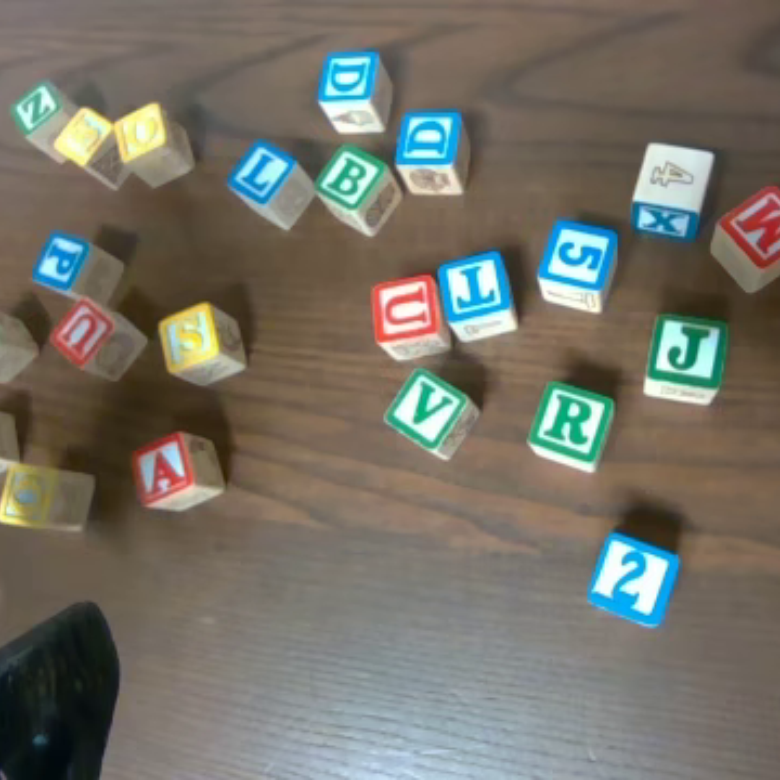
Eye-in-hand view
(1) If I pad the canvas so the green cube at x=570, y=425 ends up centred, which side needs the extra padding, left or right?
Solution: right
(2) If something struck the green cube at x=570, y=425 on its right as seen in the photo, would the green cube at x=570, y=425 move toward the edge or the middle of the frame?
Solution: the middle
(3) Turn the image a quarter turn anticlockwise: which of the green cube at x=570, y=425 or the yellow block at x=85, y=133 is then nearer the right-hand edge?
Solution: the green cube
